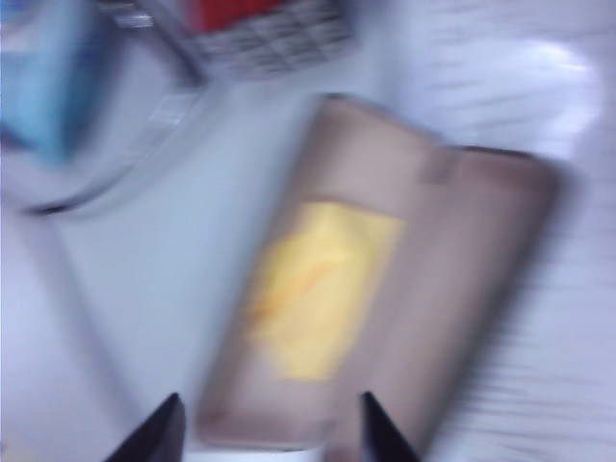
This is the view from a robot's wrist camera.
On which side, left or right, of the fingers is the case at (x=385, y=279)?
right
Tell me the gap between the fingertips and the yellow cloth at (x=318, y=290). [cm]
11.8 cm
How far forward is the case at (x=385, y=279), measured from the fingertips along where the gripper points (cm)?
10.6 cm
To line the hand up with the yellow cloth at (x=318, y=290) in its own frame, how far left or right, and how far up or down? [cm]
0.9 cm to the right / 5.5 cm down
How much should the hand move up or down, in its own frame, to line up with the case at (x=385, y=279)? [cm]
4.9 cm down
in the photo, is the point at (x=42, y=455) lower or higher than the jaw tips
lower
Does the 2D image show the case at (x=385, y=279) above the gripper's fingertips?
yes
